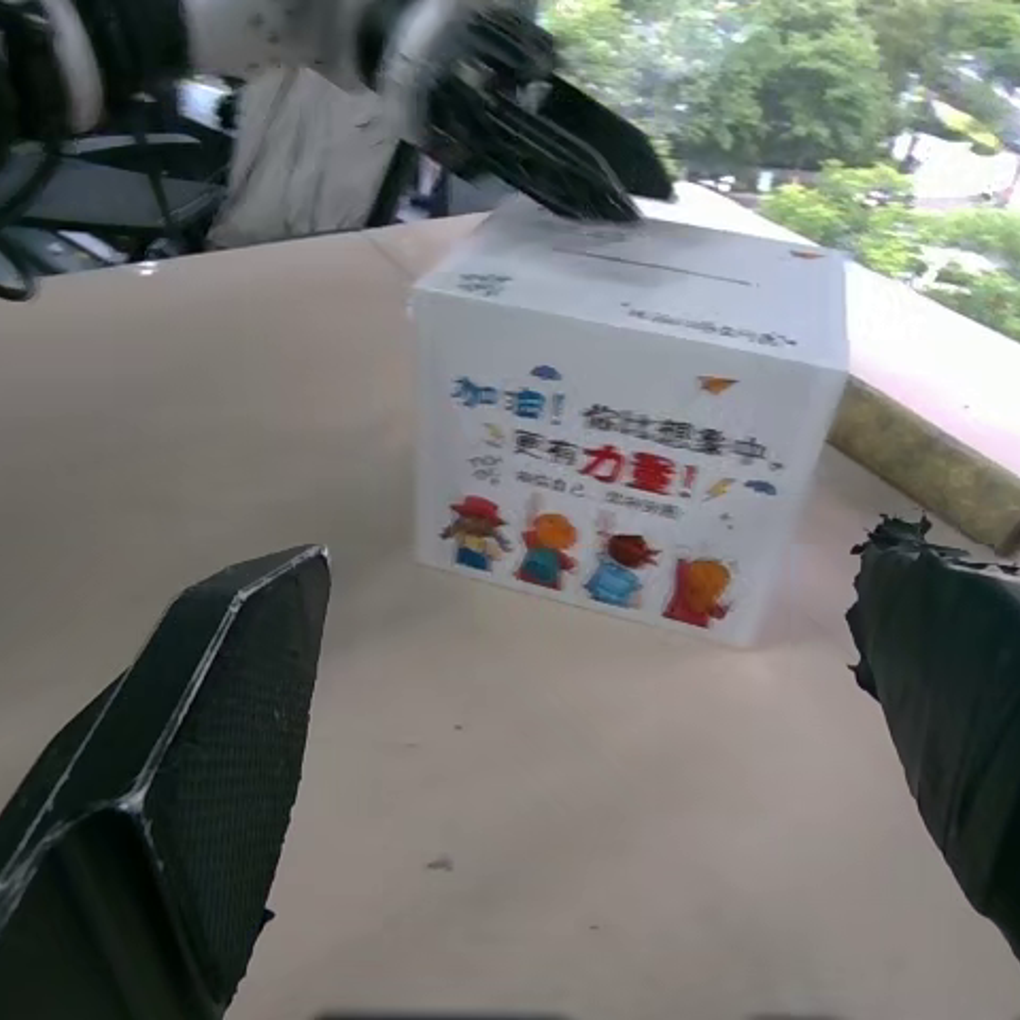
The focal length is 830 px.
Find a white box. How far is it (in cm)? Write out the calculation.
Position in the image: (634, 383)
Endpoints: (418, 359), (817, 456)
Span in the image = sqrt((817 - 418)^2 + (456 - 359)^2) = 411 px
Real span: about 16.0 cm
Depth = focal length * real span / span in the image = 830 * 16.0 / 411 = 32.3 cm
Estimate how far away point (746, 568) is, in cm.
33.4
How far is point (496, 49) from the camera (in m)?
0.348
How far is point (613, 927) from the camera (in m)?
0.267
